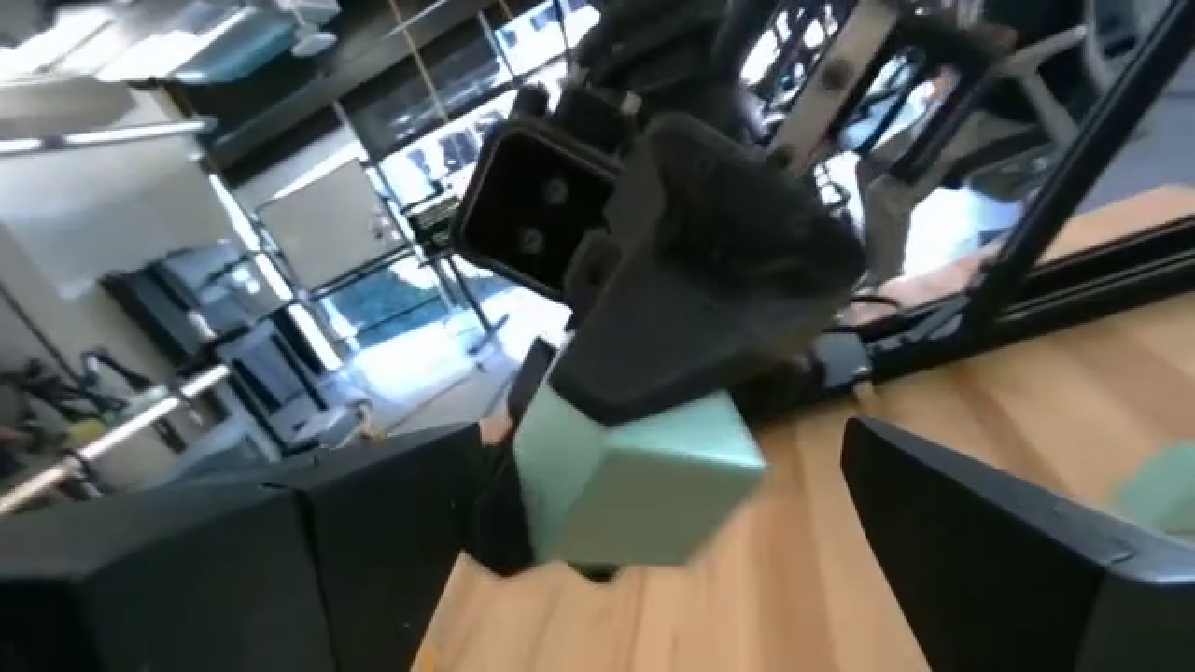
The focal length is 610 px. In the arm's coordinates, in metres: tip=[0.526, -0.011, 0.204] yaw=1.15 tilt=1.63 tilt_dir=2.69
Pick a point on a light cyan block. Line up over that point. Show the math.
Light cyan block: at (637, 486)
Spot straight below the gripper: (659, 447)
Gap right in the image: about -0.006 m
Gap up in the image: about -0.007 m
Image right, in the arm's axes = (cos(yaw), sin(yaw)) = (cos(1.15), sin(1.15)) = (0.408, 0.913)
Image up, in the arm's axes = (-sin(yaw), cos(yaw)) = (-0.913, 0.408)
Move = gap right * image right + gap up * image up = -0.006 * (0.408, 0.913) + (-0.007) * (-0.913, 0.408) = (0.004, -0.008) m
Goal = tip + move = (0.526, -0.011) + (0.004, -0.008) = (0.530, -0.019) m
Distance to move = sqrt(0.004^2 + (-0.008)^2) = 0.009 m
Already lined up (within 0.02 m)? 0.009 < 0.02, so yes
